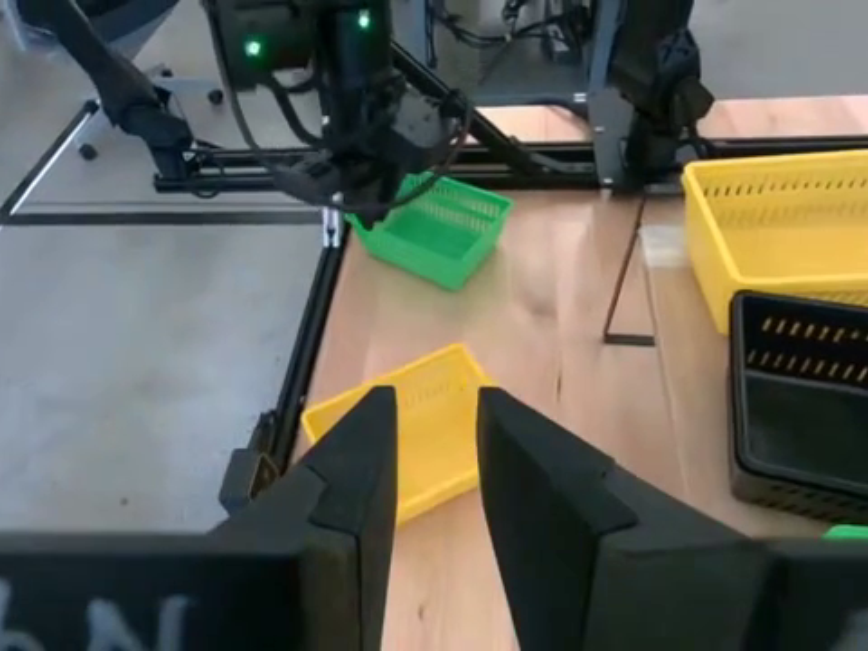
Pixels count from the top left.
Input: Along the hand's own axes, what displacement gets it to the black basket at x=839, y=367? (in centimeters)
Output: 25.4cm right, then 8.5cm down, then 20.6cm forward
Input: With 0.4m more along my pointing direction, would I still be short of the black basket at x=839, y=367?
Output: no
